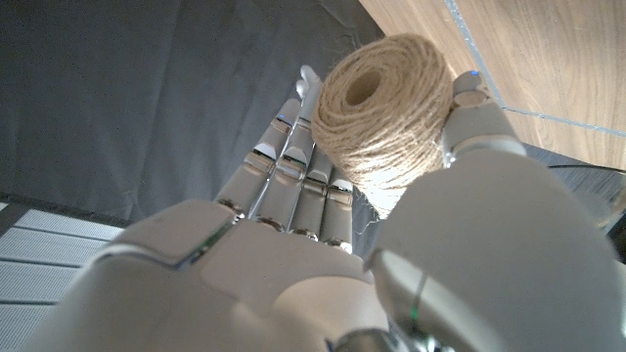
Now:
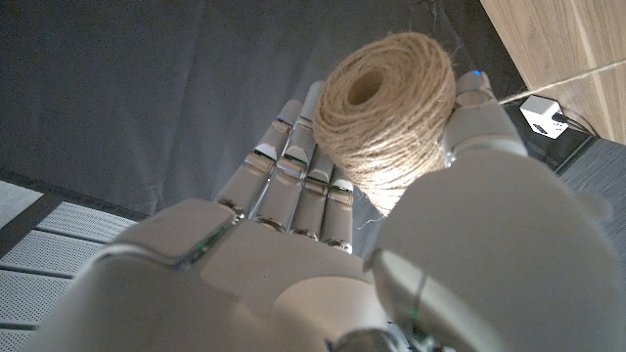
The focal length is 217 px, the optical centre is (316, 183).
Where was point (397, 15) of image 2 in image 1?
[325, 46]
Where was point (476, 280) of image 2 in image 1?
on the gripper
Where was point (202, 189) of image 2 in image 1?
[174, 191]
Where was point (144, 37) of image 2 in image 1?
[120, 65]
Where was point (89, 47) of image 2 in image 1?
[70, 74]
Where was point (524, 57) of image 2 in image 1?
hidden
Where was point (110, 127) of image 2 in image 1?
[87, 141]
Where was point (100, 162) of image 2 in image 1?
[76, 173]
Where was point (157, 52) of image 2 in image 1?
[132, 77]
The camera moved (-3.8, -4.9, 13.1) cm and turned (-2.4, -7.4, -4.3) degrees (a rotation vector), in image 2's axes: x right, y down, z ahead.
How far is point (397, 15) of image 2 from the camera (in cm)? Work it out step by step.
Match in image 1: (325, 46)
Lens distortion: small, but non-square pixels can throw off triangulation
Depth by eye: about 45.1 cm
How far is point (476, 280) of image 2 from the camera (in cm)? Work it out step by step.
Match in image 1: it moves with the camera, so can't triangulate
Depth by eye: about 4.1 cm
